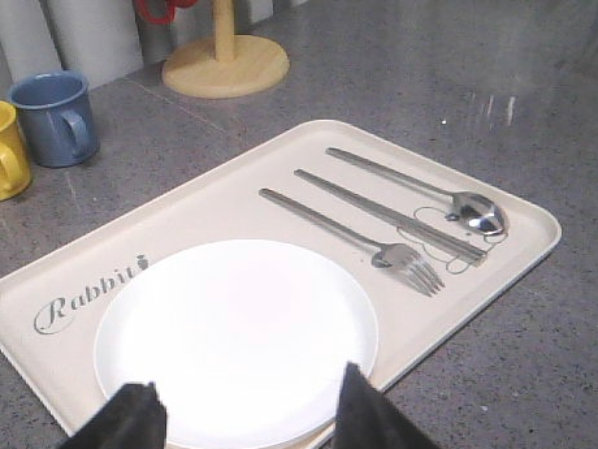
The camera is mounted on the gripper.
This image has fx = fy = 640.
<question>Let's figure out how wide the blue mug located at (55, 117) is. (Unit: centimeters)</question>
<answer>6.5 centimeters.</answer>
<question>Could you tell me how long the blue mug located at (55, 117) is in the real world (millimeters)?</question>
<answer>93 millimeters.</answer>
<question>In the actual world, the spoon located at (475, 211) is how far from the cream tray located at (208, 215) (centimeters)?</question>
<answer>21.6 centimeters.</answer>
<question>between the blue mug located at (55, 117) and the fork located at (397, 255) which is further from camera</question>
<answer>The blue mug.</answer>
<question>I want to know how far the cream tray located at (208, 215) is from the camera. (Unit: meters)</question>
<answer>0.541 meters.</answer>
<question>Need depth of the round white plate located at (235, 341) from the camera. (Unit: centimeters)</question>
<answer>42.6 centimeters.</answer>
